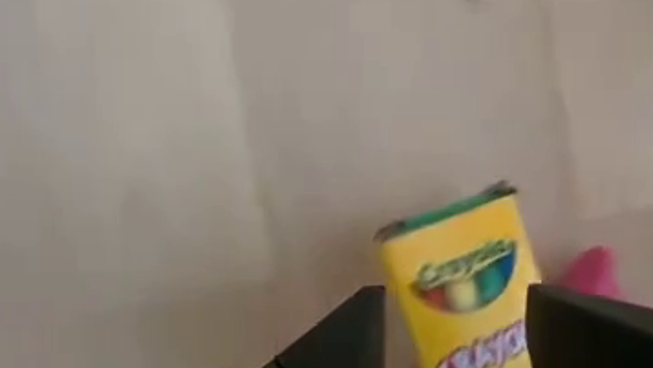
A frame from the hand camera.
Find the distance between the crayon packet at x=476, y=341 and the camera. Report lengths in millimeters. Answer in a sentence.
The crayon packet at x=476, y=341 is at a depth of 136 mm.
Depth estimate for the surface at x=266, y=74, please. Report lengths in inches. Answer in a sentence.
The surface at x=266, y=74 appears at a camera distance of 6.3 in.
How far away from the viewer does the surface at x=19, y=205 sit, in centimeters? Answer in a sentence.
The camera sees the surface at x=19, y=205 at a depth of 15.0 cm.
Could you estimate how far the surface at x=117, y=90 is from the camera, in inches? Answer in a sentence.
The estimated depth of the surface at x=117, y=90 from the camera is 6.1 in.
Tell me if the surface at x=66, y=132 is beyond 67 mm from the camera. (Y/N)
Y.
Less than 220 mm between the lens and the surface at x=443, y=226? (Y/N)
Y.
